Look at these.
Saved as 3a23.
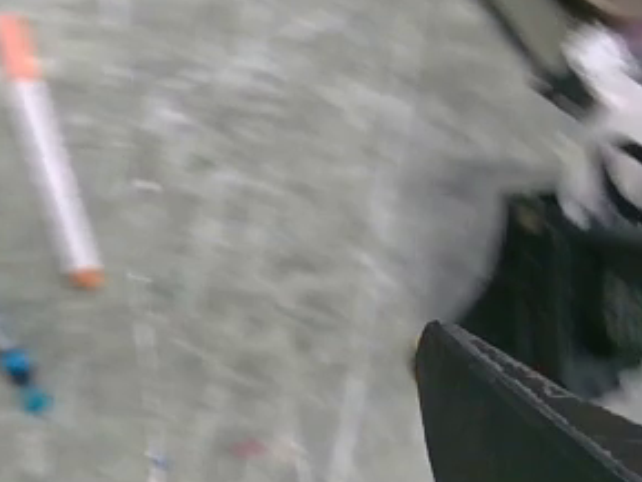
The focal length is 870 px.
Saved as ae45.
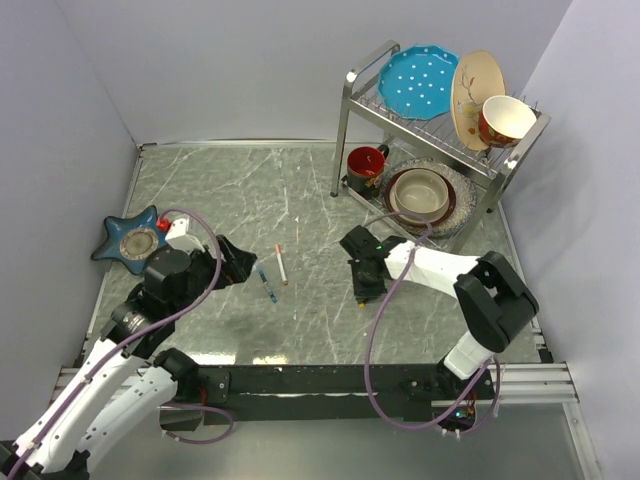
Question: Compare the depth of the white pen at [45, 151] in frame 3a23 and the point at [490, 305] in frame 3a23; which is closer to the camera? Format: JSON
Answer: {"answer": "white pen at [45, 151] in frame 3a23"}

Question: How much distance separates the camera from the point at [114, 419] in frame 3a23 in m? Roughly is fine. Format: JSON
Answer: {"answer_m": 0.37}

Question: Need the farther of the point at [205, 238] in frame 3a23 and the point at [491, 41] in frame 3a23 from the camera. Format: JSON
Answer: {"answer": "point at [491, 41] in frame 3a23"}

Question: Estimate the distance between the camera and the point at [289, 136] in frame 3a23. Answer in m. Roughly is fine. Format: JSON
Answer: {"answer_m": 0.46}

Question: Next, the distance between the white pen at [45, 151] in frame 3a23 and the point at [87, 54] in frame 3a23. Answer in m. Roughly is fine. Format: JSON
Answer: {"answer_m": 0.06}

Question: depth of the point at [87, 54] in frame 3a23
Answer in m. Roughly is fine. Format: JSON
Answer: {"answer_m": 0.39}

